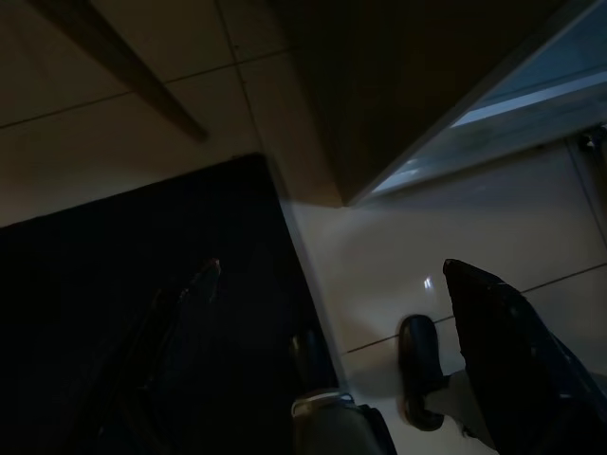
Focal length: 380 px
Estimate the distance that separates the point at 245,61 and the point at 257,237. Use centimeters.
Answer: About 33.6 centimeters
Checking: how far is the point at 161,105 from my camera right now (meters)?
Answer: About 0.551 meters
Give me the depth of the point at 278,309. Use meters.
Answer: About 0.671 meters
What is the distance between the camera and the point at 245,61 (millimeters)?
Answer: About 715 millimeters
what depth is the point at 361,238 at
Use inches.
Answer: About 27.3 inches
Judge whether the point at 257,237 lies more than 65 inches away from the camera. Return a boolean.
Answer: False
